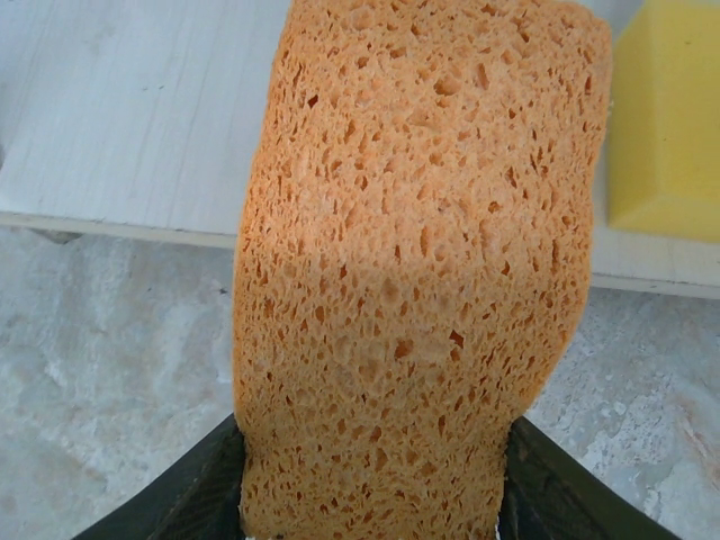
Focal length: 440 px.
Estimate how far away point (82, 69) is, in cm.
18.0
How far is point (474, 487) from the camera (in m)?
0.08
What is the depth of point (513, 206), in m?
0.07
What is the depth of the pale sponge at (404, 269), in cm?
7.8
